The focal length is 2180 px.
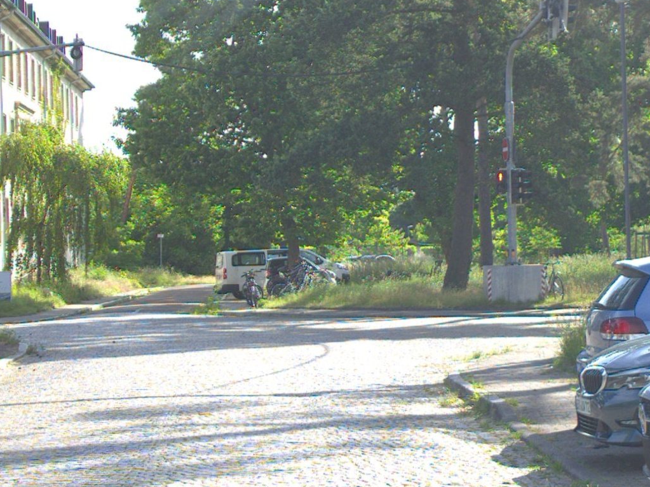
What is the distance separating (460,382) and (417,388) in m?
1.26

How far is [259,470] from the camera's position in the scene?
15.3 metres

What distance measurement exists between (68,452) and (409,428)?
3.24 meters

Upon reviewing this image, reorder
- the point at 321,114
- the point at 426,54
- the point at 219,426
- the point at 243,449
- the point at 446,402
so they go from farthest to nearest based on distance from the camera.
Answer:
the point at 321,114, the point at 426,54, the point at 446,402, the point at 219,426, the point at 243,449

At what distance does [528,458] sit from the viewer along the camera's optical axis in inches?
663

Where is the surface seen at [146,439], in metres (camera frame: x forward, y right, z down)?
(18.25, -1.50, 1.63)

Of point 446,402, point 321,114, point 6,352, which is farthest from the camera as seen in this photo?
point 321,114

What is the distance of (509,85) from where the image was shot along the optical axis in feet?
189

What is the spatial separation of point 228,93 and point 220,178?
9.92 feet

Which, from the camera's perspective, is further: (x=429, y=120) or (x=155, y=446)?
(x=429, y=120)

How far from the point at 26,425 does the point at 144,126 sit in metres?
56.6

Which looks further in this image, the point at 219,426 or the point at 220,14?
the point at 220,14

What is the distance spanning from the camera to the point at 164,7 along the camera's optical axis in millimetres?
77781

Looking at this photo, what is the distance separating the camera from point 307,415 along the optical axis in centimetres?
2054

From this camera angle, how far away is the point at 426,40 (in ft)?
197

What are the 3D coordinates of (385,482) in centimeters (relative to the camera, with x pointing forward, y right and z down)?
(1463, 41, 160)

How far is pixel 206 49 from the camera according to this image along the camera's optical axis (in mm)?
77255

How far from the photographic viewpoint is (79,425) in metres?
20.0

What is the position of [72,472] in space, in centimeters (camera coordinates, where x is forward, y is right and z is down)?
(1540, -179, 161)

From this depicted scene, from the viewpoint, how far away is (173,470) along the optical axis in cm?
1530

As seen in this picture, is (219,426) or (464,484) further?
(219,426)

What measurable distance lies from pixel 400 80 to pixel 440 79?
114 cm

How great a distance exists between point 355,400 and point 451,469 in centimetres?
715
